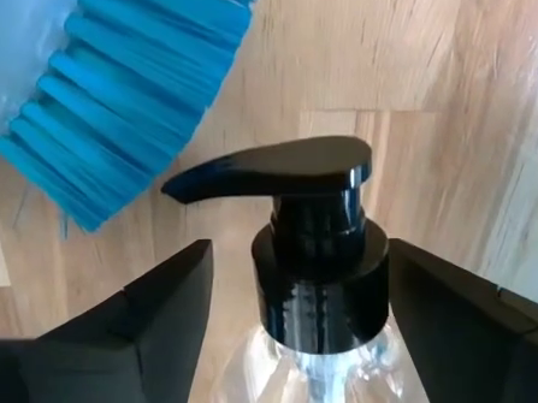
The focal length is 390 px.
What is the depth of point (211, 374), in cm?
15.2
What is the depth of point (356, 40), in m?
0.11
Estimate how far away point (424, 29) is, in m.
0.11
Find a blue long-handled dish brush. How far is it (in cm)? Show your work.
Location: (104, 128)
Edge pixels: (70, 39), (201, 116)
Span in the image = √((201 - 70)² + (116 - 39)²) = 152 px
True span ≈ 2.8 cm
Depth = focal length · true span / span in the image = 390 · 2.8 / 152 = 7.2 cm
